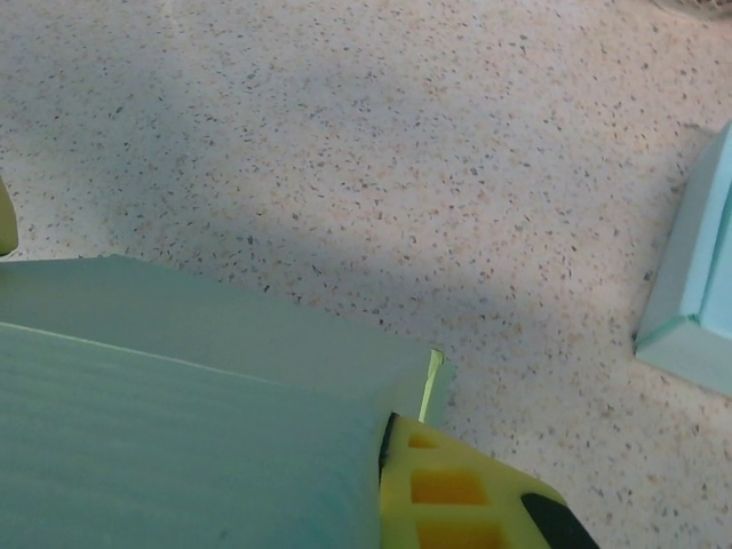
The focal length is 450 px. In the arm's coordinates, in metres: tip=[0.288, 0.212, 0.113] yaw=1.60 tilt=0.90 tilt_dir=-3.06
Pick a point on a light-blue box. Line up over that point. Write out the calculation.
Light-blue box: at (684, 332)
Spot straight below the gripper: (393, 466)
Offset right in the image ≈ 0.110 m
Offset up in the image ≈ 0.042 m
Image right, in the arm's axes = (cos(yaw), sin(yaw)) = (cos(1.60), sin(1.60)) = (-0.029, 1.000)
Image up, in the arm's axes = (-sin(yaw), cos(yaw)) = (-1.000, -0.029)
Move = offset right * image right + offset up * image up = 0.110 * (-0.029, 1.000) + 0.042 * (-1.000, -0.029) = (-0.045, 0.109) m
Target = tip + move = (0.288, 0.212) + (-0.045, 0.109) = (0.243, 0.321) m
Distance to move = sqrt((-0.045)^2 + 0.109^2) = 0.118 m
Lined up to begin with (within 0.02 m)? 0.118 >= 0.02, so no
